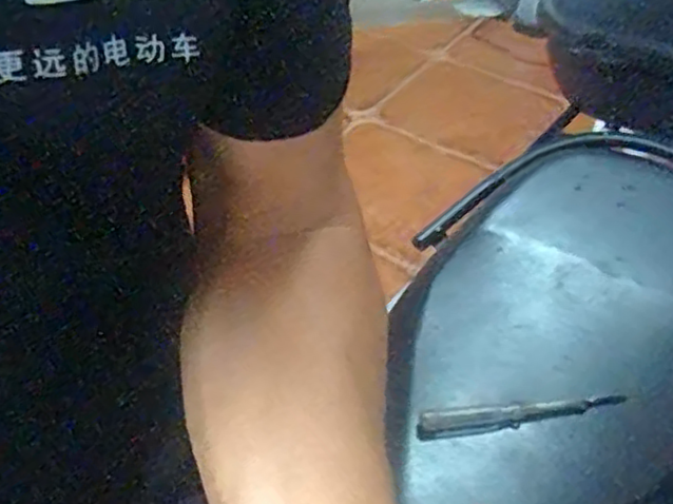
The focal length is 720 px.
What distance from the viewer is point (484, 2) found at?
8.598ft

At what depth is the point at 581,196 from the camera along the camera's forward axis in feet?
2.412

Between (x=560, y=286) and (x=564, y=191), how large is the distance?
13.6cm

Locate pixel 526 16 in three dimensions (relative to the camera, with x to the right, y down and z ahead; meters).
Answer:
(0.644, -0.797, 2.436)

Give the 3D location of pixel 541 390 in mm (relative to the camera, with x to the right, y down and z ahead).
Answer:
(163, 110, 572)

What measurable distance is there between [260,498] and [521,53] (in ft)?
7.874

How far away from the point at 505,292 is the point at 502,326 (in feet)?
0.128

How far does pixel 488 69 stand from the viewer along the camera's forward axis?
249.3cm

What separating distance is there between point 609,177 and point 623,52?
19.6 cm

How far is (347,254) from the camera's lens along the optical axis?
0.316 m

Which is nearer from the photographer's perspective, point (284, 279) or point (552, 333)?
point (284, 279)

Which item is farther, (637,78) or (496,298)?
(637,78)

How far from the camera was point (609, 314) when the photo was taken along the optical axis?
2.055 ft

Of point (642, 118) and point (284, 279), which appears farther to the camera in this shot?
point (642, 118)

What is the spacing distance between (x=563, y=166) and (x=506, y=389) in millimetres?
291

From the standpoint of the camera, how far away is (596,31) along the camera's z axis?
86.4cm

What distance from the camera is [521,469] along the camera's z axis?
55.7 cm

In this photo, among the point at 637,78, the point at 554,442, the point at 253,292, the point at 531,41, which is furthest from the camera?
the point at 531,41

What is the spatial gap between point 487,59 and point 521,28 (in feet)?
0.484

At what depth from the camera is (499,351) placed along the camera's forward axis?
1.989 feet

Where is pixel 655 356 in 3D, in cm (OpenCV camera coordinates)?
(26.7, 8.8, 60.2)

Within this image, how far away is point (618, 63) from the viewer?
0.854 meters

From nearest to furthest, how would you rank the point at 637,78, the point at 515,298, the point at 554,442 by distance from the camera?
the point at 554,442 → the point at 515,298 → the point at 637,78
